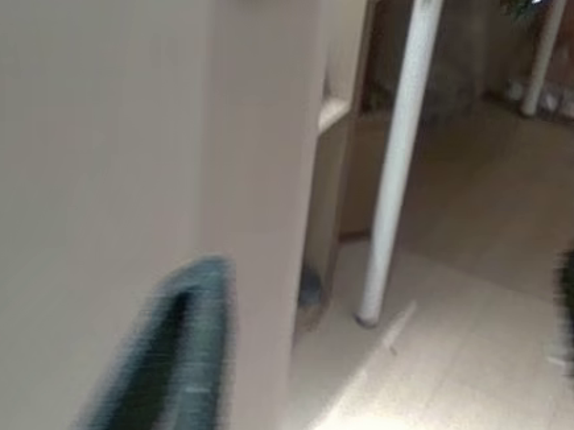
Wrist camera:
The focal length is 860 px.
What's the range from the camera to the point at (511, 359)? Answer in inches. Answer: 60.1in.
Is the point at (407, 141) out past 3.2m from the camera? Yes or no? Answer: No.
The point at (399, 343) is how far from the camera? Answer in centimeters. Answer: 153.8cm.
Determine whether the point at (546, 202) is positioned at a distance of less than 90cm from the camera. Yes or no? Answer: No.
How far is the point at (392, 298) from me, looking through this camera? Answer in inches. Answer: 64.7in.
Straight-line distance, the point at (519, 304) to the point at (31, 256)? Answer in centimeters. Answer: 139.9cm.
